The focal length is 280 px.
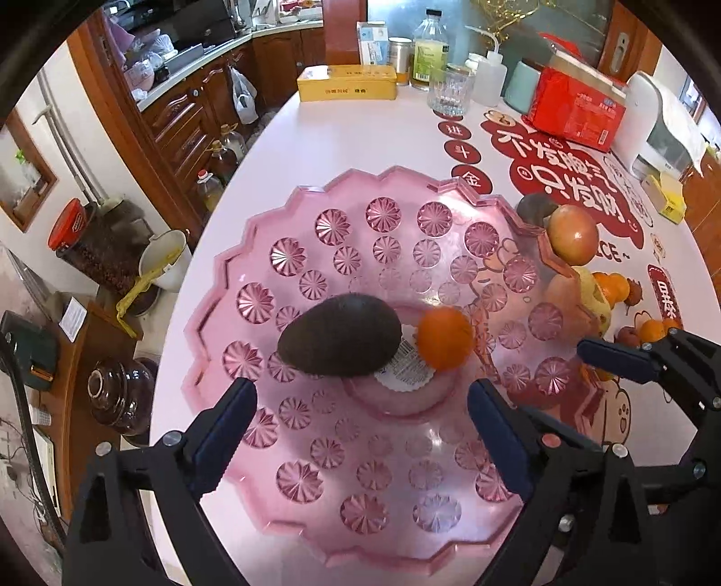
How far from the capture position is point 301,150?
0.334m

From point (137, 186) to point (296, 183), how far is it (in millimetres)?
974

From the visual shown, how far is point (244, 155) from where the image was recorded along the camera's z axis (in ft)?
4.248

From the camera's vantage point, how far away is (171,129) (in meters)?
0.817

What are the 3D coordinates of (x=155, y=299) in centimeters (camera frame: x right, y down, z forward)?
(-94.4, -2.7, 103.8)

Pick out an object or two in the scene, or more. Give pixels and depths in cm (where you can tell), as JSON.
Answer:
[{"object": "dark avocado", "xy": [340, 335], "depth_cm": 16.6}, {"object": "yellow box", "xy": [346, 83], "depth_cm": 38.3}, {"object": "orange mandarin", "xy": [444, 338], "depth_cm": 16.9}, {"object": "pink scalloped glass bowl", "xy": [315, 504]}, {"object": "red box", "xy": [576, 108]}]

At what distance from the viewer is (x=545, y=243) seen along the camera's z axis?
0.178m

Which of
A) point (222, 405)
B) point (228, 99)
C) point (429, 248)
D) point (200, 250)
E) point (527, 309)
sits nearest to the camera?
point (222, 405)

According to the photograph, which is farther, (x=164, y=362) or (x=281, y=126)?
(x=281, y=126)

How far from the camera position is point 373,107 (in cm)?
39.3

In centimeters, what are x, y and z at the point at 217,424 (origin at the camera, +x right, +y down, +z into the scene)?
(-4.7, 4.0, 7.8)

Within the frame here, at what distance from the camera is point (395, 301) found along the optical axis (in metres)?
0.229

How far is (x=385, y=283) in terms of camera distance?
0.753 feet

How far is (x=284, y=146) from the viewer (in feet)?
1.119

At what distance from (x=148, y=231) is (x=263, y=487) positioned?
133.9 centimetres

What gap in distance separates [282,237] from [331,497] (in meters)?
0.181

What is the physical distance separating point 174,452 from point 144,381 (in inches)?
39.08

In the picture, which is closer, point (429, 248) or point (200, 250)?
point (429, 248)
